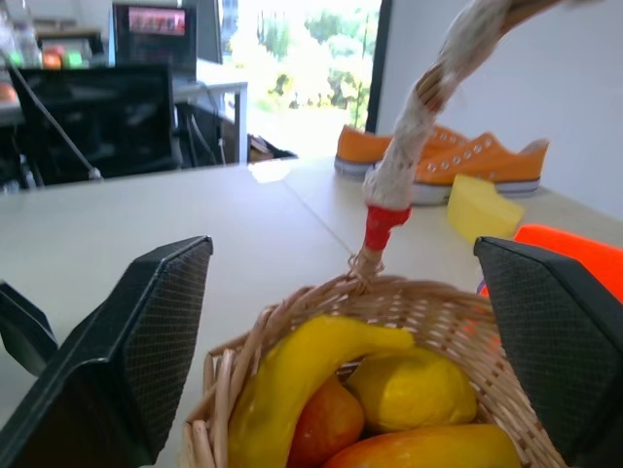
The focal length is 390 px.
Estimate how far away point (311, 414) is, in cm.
19.2
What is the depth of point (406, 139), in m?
0.165
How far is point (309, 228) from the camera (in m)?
0.489
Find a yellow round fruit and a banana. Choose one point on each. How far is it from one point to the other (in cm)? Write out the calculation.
Yellow round fruit: pixel (415, 388), depth ~ 21.3 cm
Banana: pixel (311, 365), depth ~ 18.8 cm
Gap in the image plane ~ 6.2 cm
Depth gap = 21.3 - 18.8 = 2.5 cm
Straight-line distance = sqrt(gap in the image plane**2 + depth gap**2) = sqrt(6.2**2 + 2.5**2) = 6.7 cm
